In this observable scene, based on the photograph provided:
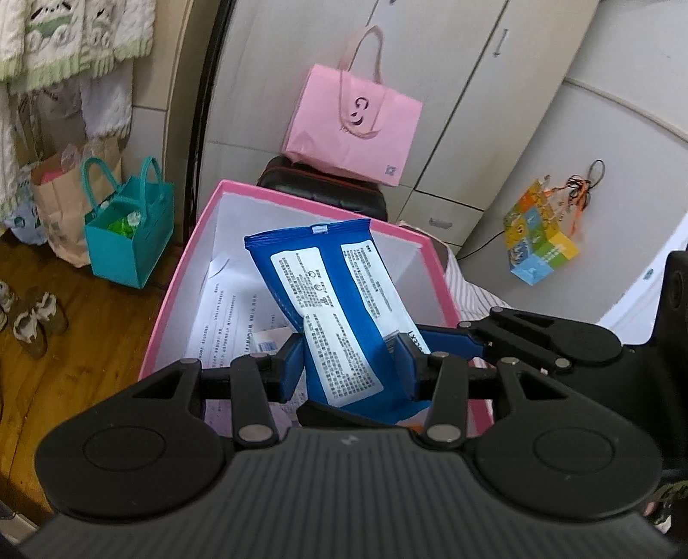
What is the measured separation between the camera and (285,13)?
0.604m

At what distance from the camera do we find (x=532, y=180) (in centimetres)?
95.3

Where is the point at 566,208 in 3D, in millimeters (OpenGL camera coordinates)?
(618, 163, -741)

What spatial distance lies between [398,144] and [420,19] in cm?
36.9

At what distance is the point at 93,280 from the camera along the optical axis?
86.8 cm

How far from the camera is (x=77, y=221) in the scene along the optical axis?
0.641 m

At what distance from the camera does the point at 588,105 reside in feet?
2.364

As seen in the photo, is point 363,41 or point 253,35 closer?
point 253,35

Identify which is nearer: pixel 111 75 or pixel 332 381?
pixel 332 381

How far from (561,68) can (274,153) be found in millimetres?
1005

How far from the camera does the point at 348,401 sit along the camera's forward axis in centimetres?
13.5

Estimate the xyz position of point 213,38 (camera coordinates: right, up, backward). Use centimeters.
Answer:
(-26.3, 44.5, -46.6)

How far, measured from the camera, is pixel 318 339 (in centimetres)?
14.4

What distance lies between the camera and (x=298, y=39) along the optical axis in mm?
661

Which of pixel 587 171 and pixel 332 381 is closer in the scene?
pixel 332 381

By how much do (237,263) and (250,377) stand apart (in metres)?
0.235

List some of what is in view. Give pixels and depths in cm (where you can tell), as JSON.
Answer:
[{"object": "open pink box", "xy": [171, 296], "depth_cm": 16.3}, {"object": "brown paper bag", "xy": [56, 214]}, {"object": "colourful cube-printed bag", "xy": [537, 240], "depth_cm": 75.5}, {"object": "pink tote", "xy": [353, 128], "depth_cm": 75.0}, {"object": "blue pack", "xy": [339, 310], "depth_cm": 15.7}, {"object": "teal bag", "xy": [128, 237], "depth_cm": 65.7}]

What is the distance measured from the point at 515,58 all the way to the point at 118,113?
123.0 cm
